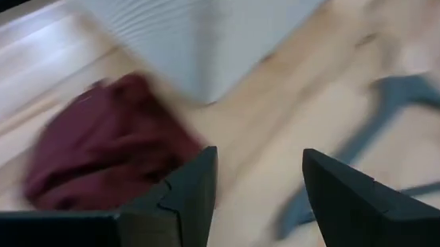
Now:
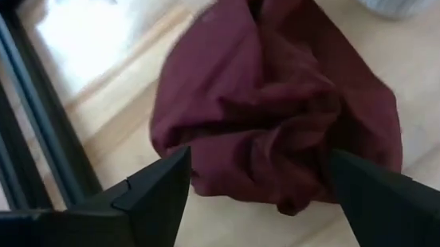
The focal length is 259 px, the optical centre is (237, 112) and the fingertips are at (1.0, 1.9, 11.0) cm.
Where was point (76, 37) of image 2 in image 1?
out of view
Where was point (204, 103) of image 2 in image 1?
[78, 154]
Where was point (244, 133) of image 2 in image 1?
[106, 169]
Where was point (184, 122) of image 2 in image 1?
[62, 169]
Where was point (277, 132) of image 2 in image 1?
[129, 166]
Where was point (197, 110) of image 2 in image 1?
[72, 159]
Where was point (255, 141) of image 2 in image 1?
[115, 172]
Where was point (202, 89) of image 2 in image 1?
[77, 145]
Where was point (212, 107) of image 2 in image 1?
[84, 155]
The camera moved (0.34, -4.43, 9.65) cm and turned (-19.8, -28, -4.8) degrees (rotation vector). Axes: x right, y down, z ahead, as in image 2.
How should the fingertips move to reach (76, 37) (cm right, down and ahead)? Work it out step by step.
In image 1: out of view, so can't triangulate
Estimated depth: about 26.3 cm
Right of the camera: about -16.5 cm
Down from the camera: about -7.7 cm
From the fingertips = (right, down, depth) - fingertips = (-16.5, -7.7, 26.3) - (1.0, 1.9, 11.0) = (-17.5, -9.6, 15.3) cm
Between the fingers? no
